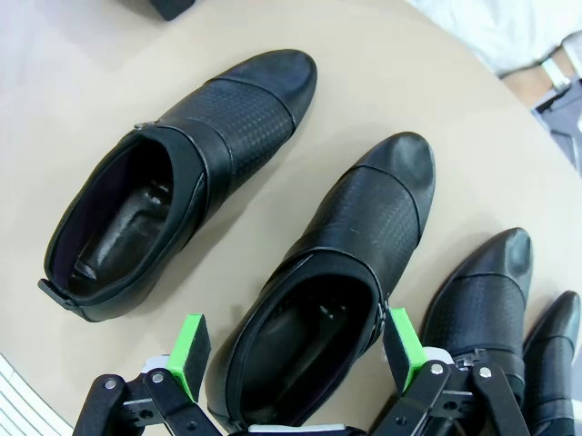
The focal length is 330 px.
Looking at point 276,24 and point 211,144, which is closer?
point 211,144

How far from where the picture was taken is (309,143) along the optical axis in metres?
0.284

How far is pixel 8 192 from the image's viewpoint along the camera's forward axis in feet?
0.771

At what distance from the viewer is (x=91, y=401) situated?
0.075 m

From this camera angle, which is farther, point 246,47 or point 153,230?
point 246,47

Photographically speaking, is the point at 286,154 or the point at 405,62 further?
the point at 405,62

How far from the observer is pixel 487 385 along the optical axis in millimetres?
81

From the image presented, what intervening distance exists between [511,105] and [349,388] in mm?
378

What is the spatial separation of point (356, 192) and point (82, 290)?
0.637 feet

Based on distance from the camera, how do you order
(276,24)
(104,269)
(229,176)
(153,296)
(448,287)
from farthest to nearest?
(276,24) > (448,287) > (153,296) > (229,176) > (104,269)

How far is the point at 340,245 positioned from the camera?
19.1 centimetres

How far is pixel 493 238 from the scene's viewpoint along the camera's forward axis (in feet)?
0.926

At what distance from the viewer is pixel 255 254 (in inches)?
10.36

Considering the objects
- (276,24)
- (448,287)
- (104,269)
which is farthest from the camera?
(276,24)

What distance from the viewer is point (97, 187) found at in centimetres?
17.3

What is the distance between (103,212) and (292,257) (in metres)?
0.120

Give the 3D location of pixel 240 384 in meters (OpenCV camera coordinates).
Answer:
(-0.027, 0.086, 0.164)

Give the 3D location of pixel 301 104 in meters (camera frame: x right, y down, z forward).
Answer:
(0.009, -0.100, 0.260)

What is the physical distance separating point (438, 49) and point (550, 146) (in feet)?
0.662

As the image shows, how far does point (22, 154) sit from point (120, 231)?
7.20 inches

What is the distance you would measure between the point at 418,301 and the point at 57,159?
35.5 centimetres

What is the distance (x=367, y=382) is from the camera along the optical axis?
260 mm

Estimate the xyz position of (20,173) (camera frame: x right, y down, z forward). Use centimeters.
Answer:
(-26.0, -5.1, 24.0)
